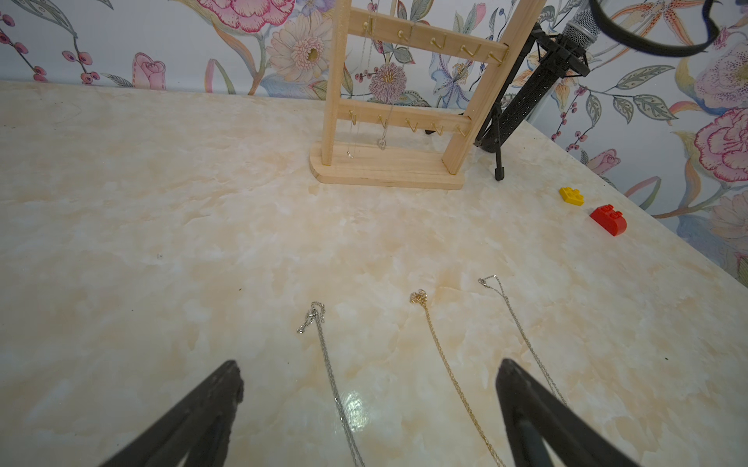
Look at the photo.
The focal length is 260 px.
Operator: How far sideways must you move the gripper to be aligned with the pale wooden jewelry display stand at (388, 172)? Give it in mm. Format: JSON Positive means left.
Robot: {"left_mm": -27}
Operator: Along the tool's pointing axis, how far past the tip is the pale wooden jewelry display stand? Give it in mm. Format: JSON
Robot: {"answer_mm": 324}
